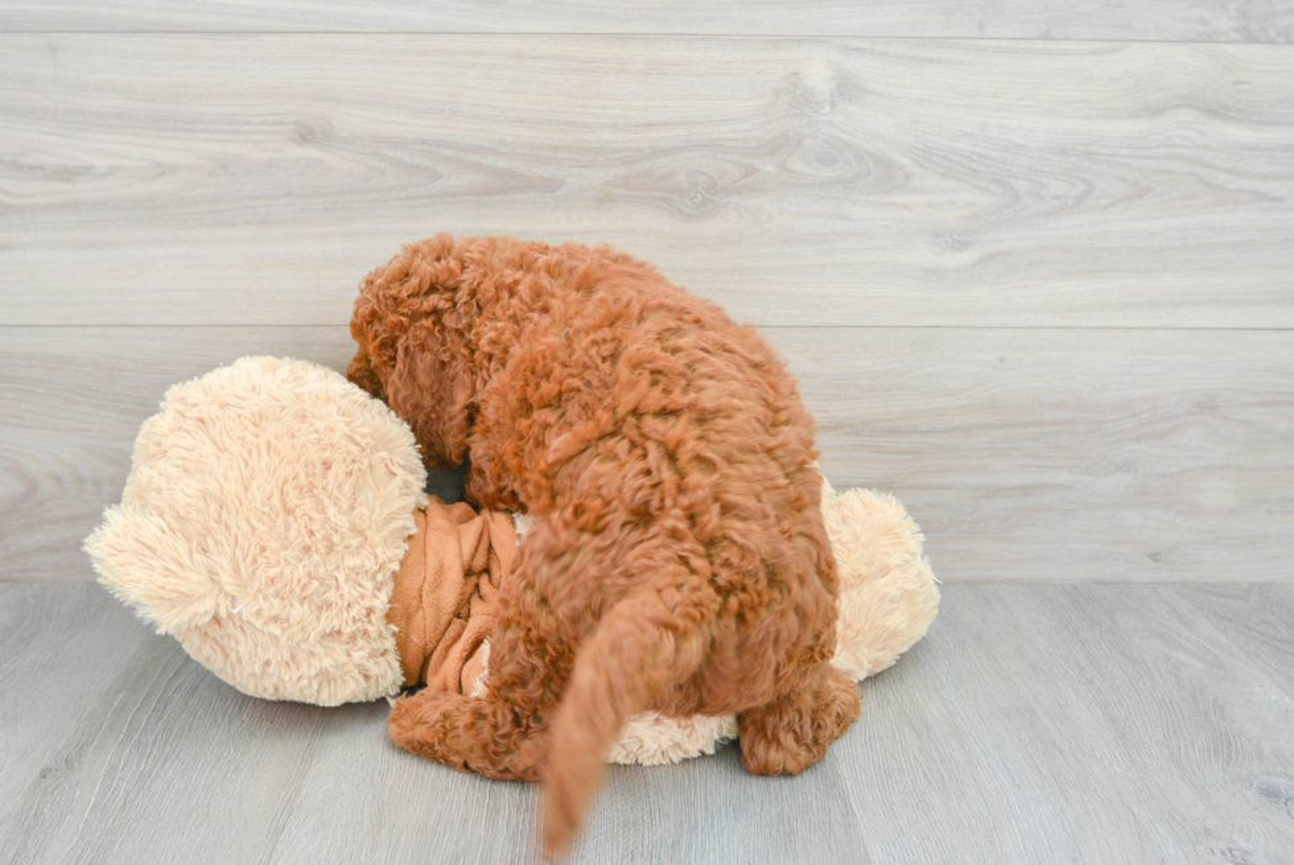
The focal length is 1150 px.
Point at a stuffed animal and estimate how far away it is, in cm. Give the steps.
Pixel: (383, 556)
Edge pixels: (106, 517), (924, 629)
Span in the image = √((924 − 106)² + (629 − 517)²) = 826 px
True span ≈ 45.1 cm
Distance = focal length × true span ÷ span in the image = 1150 × 45.1 ÷ 826 = 62.8 cm
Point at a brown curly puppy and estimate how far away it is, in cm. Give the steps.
Pixel: (613, 509)
Edge pixels: (491, 239), (761, 773)
Span in the image = √((761 − 491)² + (773 − 239)²) = 598 px
True span ≈ 28.6 cm
Distance = focal length × true span ÷ span in the image = 1150 × 28.6 ÷ 598 = 55.0 cm
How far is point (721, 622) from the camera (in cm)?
50.7
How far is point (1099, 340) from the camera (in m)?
0.746
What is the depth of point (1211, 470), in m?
0.776
